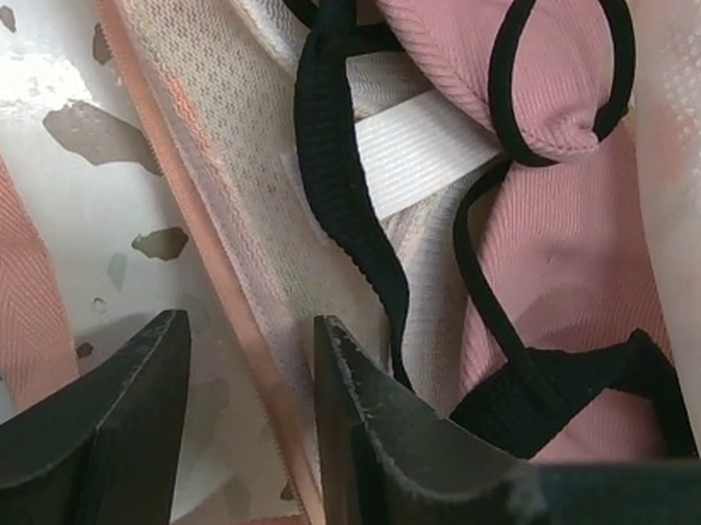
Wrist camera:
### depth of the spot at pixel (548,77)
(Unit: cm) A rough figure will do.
15

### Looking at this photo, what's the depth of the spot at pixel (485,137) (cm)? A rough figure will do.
17

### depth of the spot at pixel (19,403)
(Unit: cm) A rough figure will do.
13

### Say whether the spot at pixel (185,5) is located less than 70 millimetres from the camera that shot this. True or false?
false

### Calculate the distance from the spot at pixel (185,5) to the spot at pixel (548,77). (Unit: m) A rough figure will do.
0.08

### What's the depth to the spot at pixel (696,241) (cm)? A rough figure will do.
17

